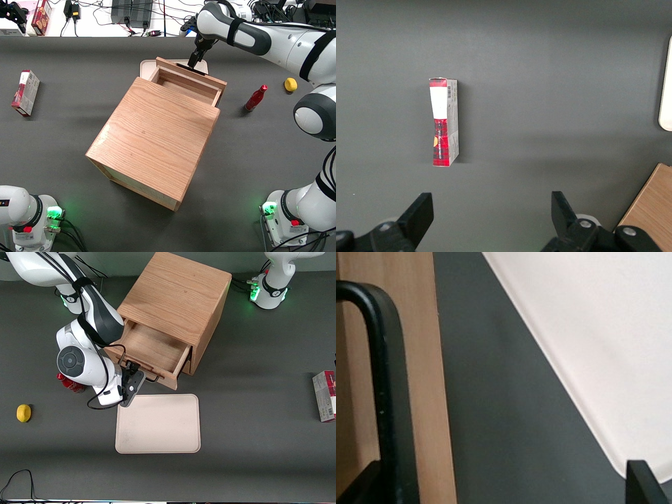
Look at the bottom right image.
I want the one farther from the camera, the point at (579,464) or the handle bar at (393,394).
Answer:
It would be the point at (579,464).
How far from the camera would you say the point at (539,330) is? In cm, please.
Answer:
Depth: 39.7 centimetres.
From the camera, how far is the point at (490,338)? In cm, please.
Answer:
I'd say 41.7 centimetres.
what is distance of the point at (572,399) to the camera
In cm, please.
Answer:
About 39.9 centimetres.
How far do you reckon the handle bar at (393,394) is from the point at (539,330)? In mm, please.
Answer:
It's about 273 millimetres.
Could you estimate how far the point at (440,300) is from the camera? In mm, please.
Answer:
The depth is 428 millimetres.
